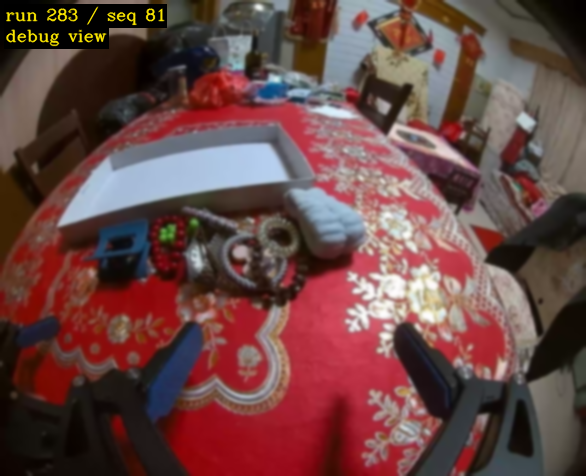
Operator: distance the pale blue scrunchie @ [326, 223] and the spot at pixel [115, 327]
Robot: Around 20.2 centimetres.
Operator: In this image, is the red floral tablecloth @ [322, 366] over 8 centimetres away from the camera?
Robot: Yes.
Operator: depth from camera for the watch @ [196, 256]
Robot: Around 16.9 centimetres.
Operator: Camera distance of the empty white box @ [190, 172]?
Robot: Around 29.1 centimetres.
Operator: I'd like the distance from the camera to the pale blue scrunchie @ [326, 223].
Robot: Around 18.4 centimetres.
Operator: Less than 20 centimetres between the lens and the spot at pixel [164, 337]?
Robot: Yes.
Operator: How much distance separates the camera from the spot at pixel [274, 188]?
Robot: Around 22.6 centimetres.
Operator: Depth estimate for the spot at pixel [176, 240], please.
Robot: Around 17.6 centimetres.
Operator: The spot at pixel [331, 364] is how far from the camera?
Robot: Around 14.5 centimetres.
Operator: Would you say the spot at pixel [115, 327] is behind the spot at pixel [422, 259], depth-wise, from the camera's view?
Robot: No.
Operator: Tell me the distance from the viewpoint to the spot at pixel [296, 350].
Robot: Around 15.0 centimetres.
